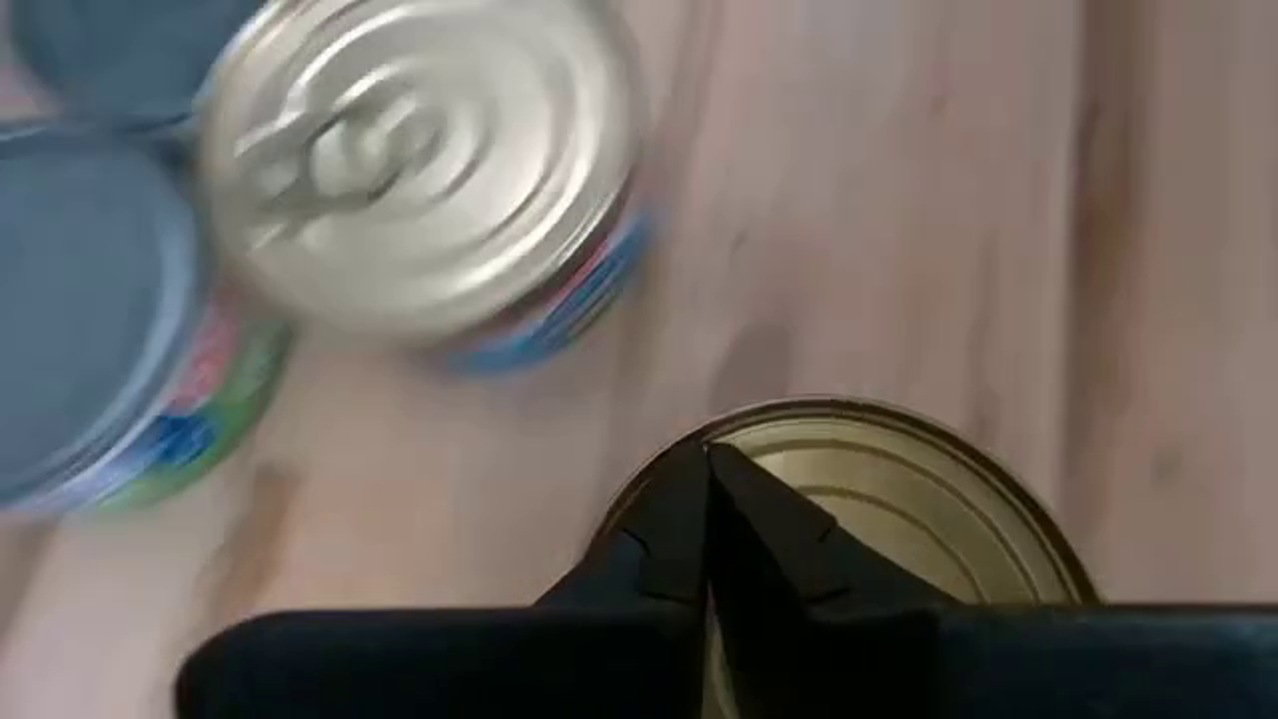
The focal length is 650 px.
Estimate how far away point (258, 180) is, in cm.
11.6
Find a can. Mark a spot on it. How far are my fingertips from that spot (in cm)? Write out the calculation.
Where the fingertips would meet: at (713, 473), depth ≈ 10.9 cm
Can: at (424, 126), depth ≈ 11.7 cm
Forward = object depth - fingertip depth = 11.7 - 10.9 = 0.8 cm
Right of the fingertips ≈ -5.2 cm
Down from the fingertips ≈ -6.1 cm
Straight-line distance = sqrt(forward^2 + right^2 + down^2) = sqrt(0.8^2 + (-5.2)^2 + (-6.1)^2) = 8.1 cm
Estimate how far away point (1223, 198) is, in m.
0.142
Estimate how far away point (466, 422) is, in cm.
14.6
